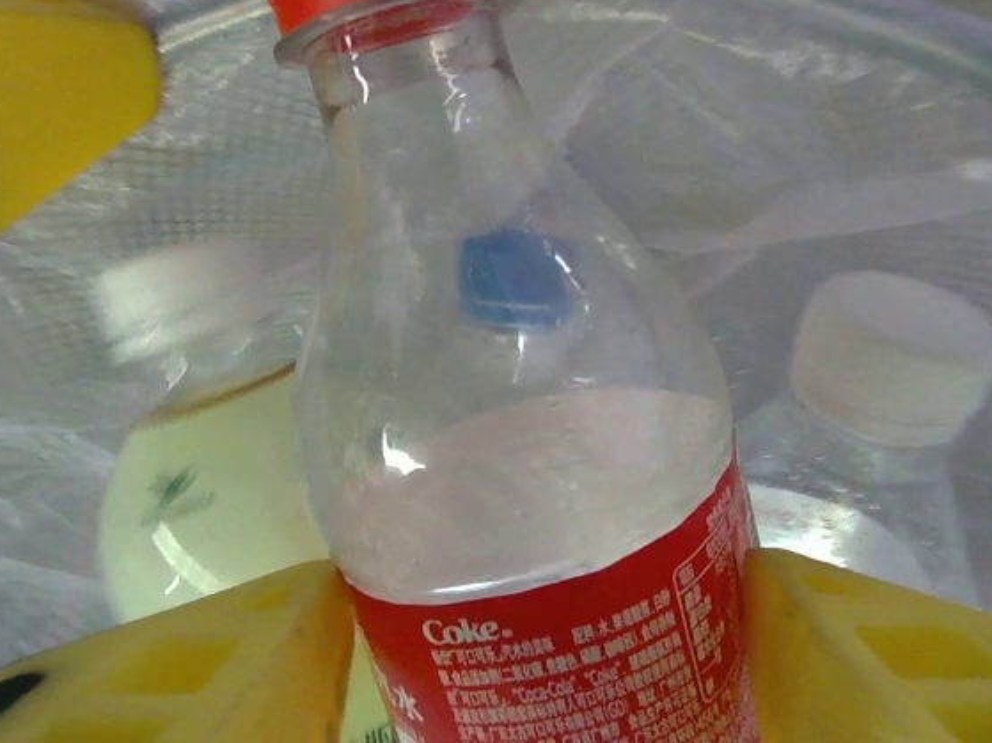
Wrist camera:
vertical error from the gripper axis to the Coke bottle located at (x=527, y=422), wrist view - Up 3 cm.
